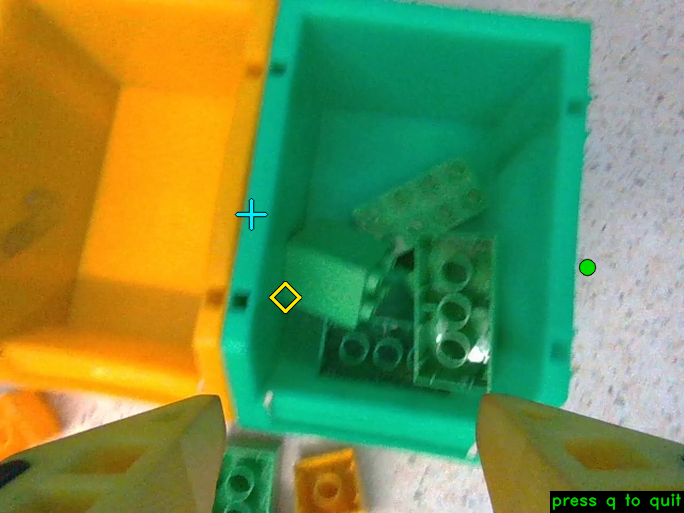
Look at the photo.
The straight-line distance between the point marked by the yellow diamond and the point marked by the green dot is 160 millimeters.
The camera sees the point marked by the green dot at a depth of 222 millimeters.
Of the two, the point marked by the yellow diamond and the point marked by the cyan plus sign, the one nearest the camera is the point marked by the cyan plus sign.
